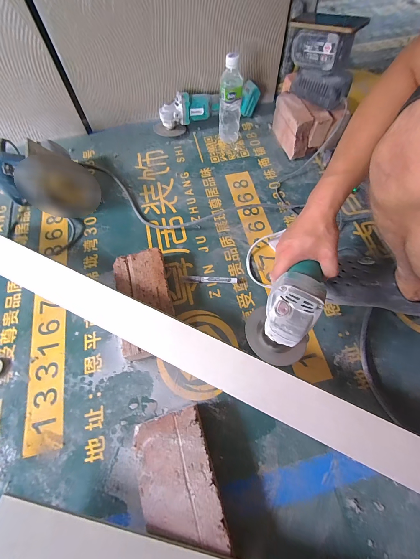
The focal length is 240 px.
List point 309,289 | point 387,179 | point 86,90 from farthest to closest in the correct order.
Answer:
point 86,90
point 309,289
point 387,179

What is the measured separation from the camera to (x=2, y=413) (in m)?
0.441

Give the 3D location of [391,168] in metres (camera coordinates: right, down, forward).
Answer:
(0.144, -0.088, 0.194)

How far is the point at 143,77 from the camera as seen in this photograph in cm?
67.7

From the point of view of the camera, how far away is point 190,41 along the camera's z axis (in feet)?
2.099

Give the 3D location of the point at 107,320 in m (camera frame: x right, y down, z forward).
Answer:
(-0.187, 0.074, 0.447)

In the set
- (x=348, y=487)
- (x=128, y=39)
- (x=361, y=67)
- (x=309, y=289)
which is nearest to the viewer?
(x=309, y=289)

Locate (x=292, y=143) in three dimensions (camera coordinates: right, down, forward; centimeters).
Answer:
(22.3, -37.1, 66.4)

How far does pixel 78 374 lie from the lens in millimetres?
469

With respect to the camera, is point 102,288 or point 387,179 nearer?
point 387,179

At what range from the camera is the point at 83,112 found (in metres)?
0.719

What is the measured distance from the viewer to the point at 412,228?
238 mm

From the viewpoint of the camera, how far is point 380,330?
0.496 metres

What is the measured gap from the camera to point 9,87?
0.628m

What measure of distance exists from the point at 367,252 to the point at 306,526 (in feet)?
1.723

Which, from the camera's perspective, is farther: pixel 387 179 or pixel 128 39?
pixel 128 39

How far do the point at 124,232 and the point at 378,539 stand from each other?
72.8 cm

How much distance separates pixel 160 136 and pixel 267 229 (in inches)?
17.75

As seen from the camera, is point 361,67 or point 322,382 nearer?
point 322,382

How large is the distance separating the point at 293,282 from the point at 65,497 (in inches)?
18.95

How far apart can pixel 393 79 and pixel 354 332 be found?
1.343ft

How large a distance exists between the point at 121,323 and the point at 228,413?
0.251 meters

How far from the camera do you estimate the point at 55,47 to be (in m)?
0.584
